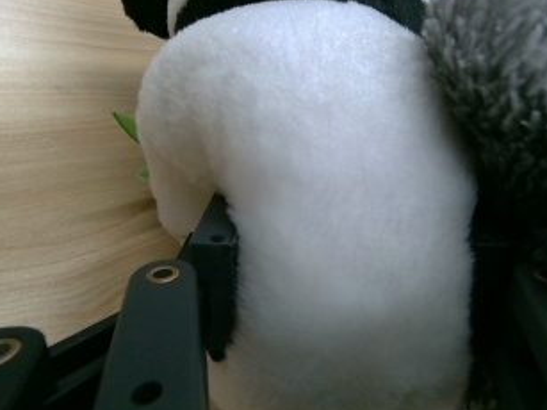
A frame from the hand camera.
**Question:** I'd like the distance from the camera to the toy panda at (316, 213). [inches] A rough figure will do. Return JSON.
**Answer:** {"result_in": 3}

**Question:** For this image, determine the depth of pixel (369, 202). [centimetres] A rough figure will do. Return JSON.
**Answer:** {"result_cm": 8}

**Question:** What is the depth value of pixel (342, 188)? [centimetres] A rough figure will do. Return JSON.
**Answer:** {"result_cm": 8}

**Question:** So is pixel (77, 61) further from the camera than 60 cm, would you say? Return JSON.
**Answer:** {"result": false}

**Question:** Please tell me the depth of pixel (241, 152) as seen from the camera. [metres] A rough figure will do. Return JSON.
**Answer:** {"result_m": 0.08}

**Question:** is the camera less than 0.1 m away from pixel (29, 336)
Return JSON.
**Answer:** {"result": true}

